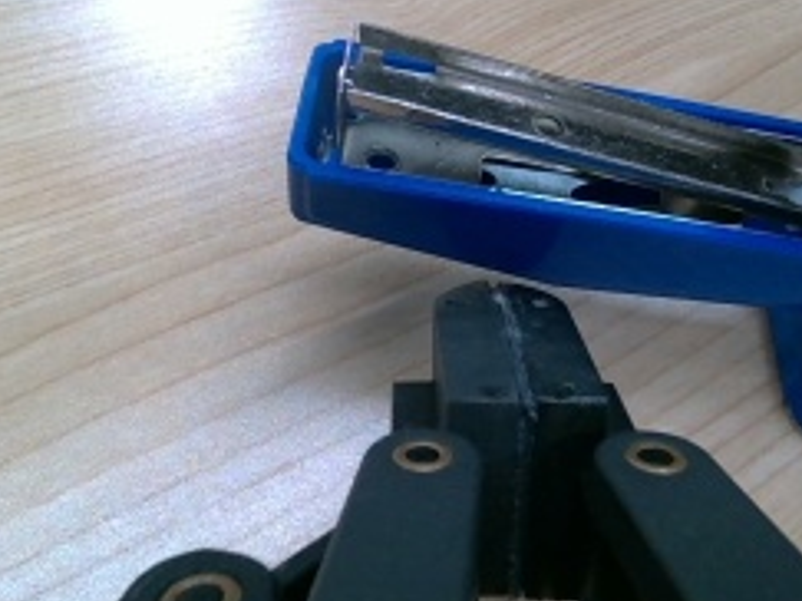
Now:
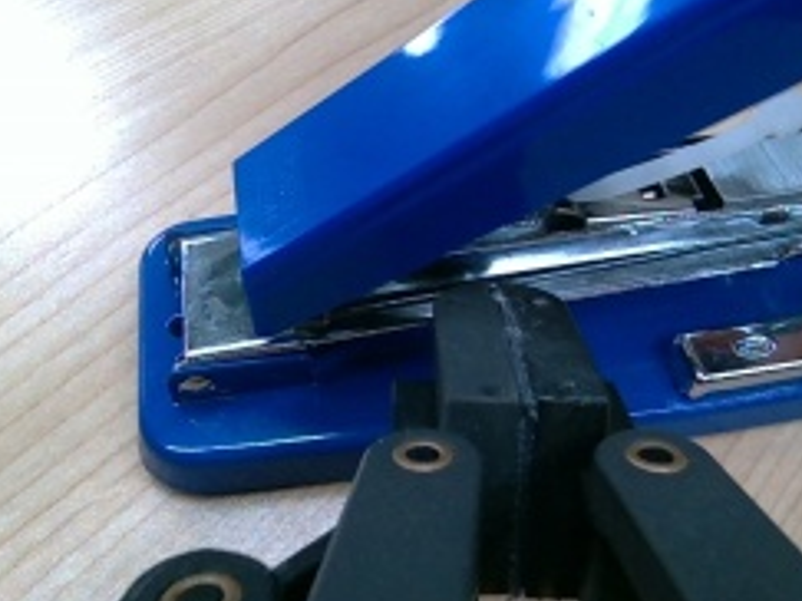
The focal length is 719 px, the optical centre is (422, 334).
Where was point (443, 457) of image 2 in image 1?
on the gripper
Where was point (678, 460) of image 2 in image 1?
on the gripper
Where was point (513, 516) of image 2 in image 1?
on the gripper
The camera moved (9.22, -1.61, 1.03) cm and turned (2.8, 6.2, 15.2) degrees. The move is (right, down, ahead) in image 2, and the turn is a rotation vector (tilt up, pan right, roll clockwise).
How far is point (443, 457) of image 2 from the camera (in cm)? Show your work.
Match in image 1: it moves with the camera, so can't triangulate
Estimated depth ≈ 5.5 cm
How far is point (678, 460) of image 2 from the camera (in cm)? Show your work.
Match in image 1: it moves with the camera, so can't triangulate
Estimated depth ≈ 5.4 cm
